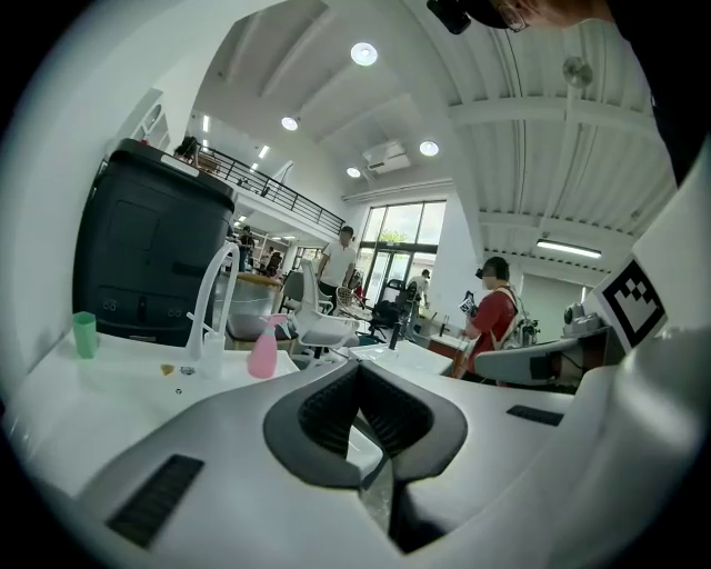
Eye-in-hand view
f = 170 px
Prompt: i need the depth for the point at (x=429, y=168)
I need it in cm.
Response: 463.3

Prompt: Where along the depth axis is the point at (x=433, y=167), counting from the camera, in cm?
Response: 453.0

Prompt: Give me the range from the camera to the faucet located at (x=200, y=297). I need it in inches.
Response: 7.2

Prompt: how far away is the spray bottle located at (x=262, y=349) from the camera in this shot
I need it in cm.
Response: 43.1

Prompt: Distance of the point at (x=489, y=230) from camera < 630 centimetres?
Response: yep

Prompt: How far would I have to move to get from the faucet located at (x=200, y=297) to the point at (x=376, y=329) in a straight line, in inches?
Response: 96.1

